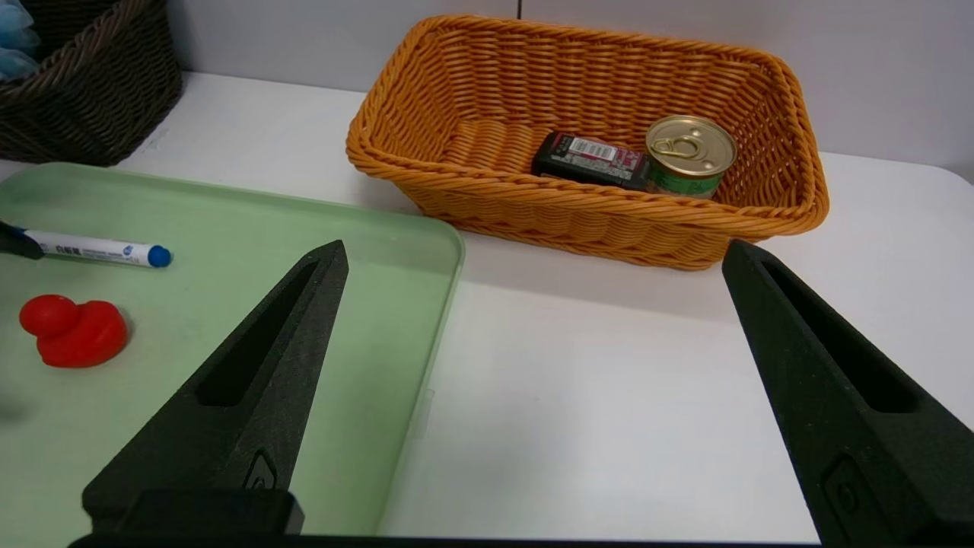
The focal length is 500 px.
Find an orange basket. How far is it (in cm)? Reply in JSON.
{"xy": [488, 82], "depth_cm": 42.8}
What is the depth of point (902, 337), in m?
0.327
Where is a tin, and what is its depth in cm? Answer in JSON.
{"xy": [691, 147], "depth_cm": 36.9}
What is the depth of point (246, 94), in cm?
49.1
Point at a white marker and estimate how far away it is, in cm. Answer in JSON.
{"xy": [150, 256], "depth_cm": 34.4}
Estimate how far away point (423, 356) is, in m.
0.315
